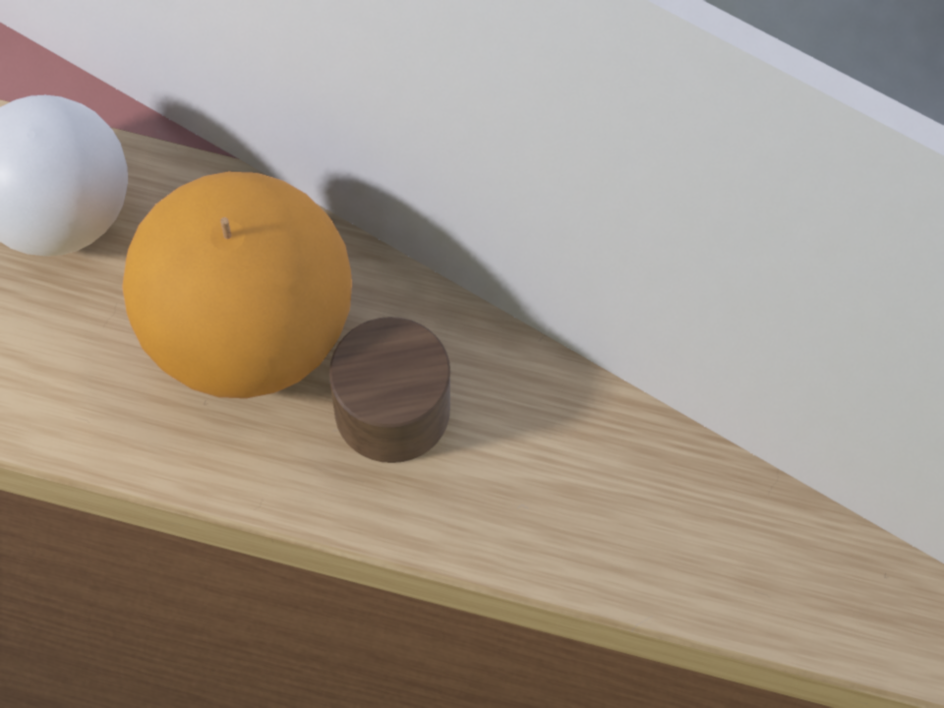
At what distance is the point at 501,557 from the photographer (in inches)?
25.89

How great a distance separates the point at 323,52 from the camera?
61.2cm

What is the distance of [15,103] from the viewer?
2.203 ft

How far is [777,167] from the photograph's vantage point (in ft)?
1.70

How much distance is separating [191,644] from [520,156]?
100.6 cm

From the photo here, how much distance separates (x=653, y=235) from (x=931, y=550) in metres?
0.16

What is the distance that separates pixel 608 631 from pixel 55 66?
0.30 metres

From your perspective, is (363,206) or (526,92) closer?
(526,92)

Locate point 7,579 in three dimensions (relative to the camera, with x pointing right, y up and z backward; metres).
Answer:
(-0.372, -0.181, -1.547)

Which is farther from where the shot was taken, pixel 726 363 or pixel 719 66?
pixel 726 363

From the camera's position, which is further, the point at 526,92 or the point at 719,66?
the point at 526,92

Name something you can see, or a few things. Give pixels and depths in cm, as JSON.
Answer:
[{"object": "cylinder", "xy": [390, 389], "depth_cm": 64.5}]

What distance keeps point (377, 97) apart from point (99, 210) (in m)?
0.12

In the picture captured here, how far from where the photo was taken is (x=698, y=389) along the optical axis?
65.7cm

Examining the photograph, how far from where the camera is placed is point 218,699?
4.951ft

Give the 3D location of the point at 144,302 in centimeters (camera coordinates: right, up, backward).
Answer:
(-10.8, 1.7, -63.3)

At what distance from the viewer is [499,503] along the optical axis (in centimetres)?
66.5

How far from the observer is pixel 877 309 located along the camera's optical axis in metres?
0.55
